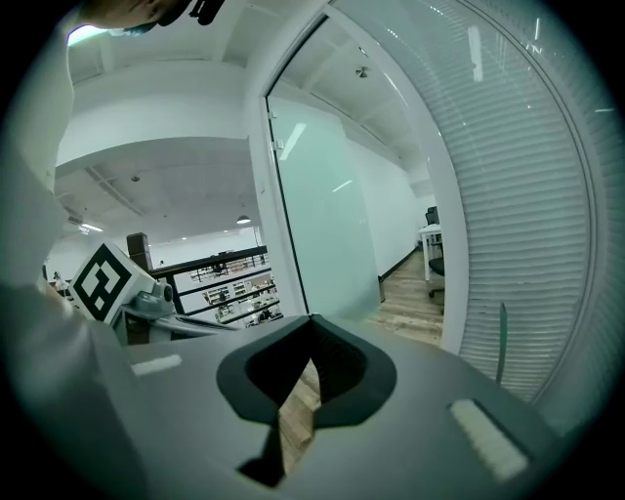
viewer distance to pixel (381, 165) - 299.9 cm
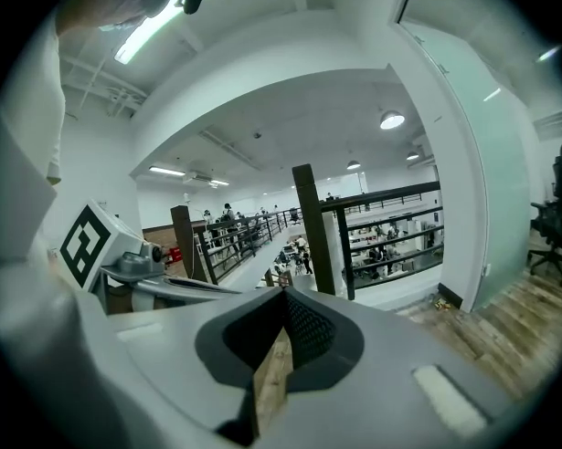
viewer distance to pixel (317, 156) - 516.4 cm
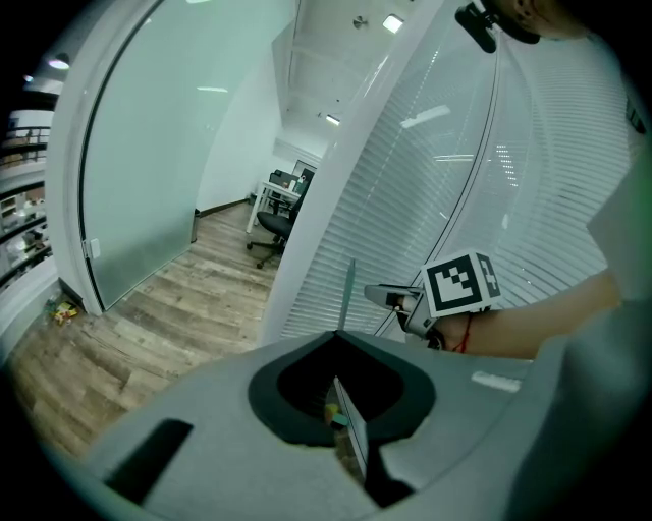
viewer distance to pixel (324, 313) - 50.8 cm
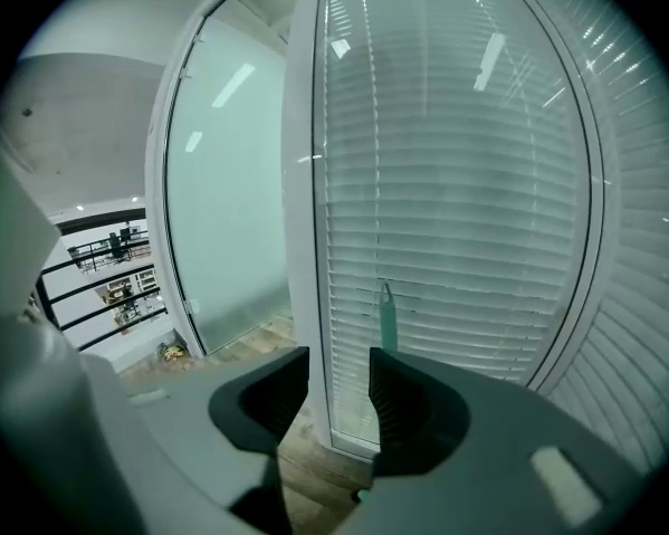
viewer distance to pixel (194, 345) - 84.8 cm
